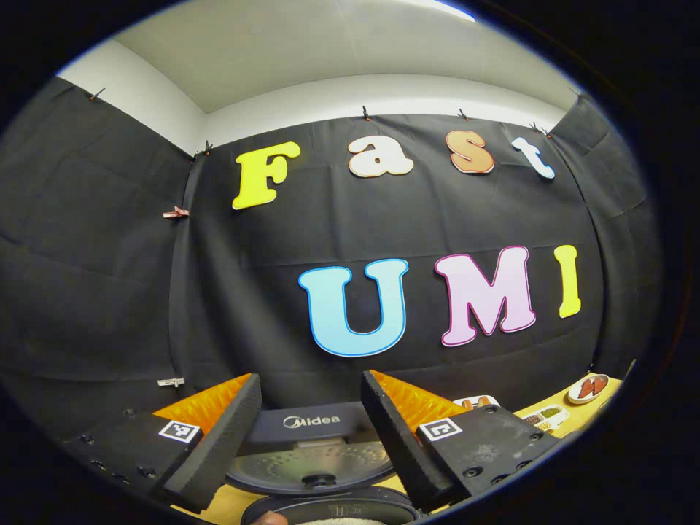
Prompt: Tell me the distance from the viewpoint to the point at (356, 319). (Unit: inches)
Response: 25.7 in.

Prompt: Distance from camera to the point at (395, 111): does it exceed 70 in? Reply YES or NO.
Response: NO.

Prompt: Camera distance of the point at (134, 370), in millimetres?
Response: 394 mm.

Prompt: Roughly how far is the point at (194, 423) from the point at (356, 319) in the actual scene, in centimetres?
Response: 60.7 cm.

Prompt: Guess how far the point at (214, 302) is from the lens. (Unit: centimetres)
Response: 68.8 cm.

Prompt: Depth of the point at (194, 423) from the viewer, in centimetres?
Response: 6.1 cm.

